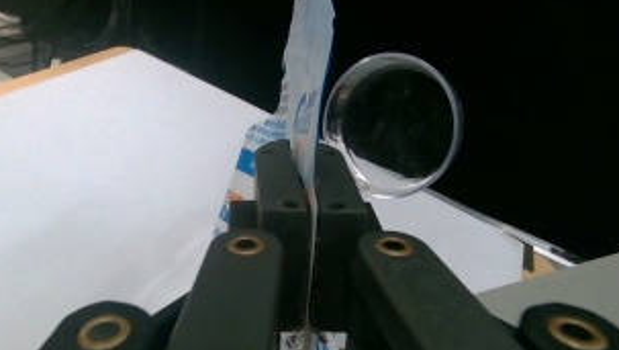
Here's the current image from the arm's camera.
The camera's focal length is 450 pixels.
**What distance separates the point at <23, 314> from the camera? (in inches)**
~9.8 in

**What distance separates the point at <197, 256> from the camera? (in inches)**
~12.8 in

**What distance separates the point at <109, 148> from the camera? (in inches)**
~15.4 in

